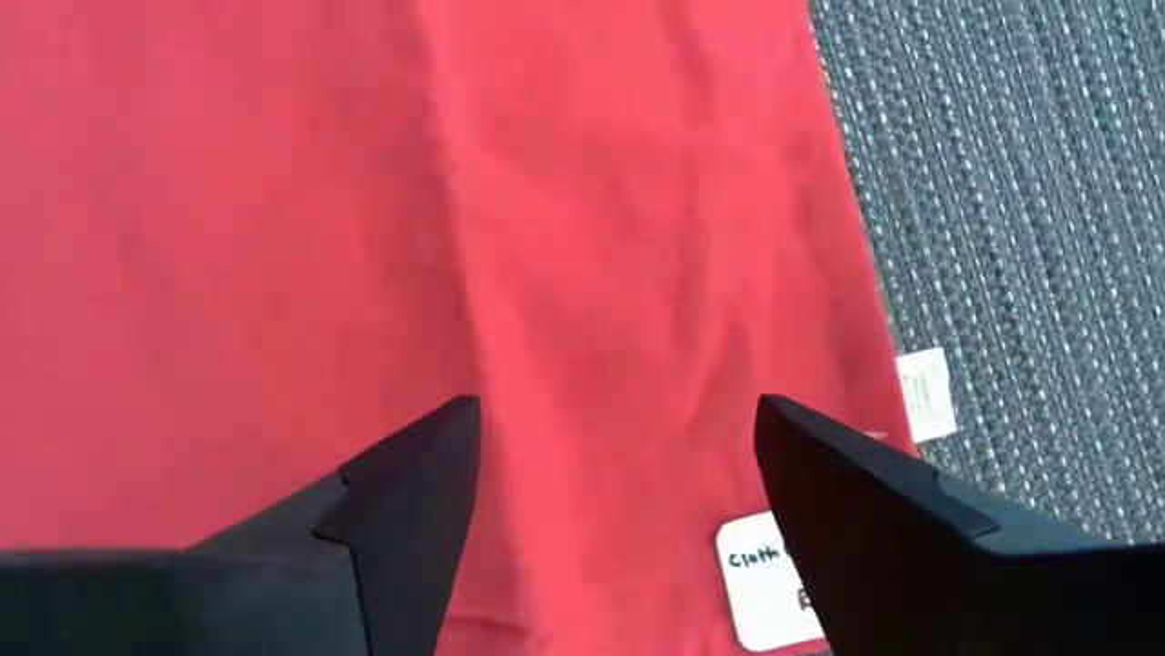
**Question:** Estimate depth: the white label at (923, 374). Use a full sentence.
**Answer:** The white label at (923, 374) lies at roughly 7.0 inches from the camera.

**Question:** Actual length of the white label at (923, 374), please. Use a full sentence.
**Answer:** The physical length of the white label at (923, 374) comes to roughly 1.0 inches.

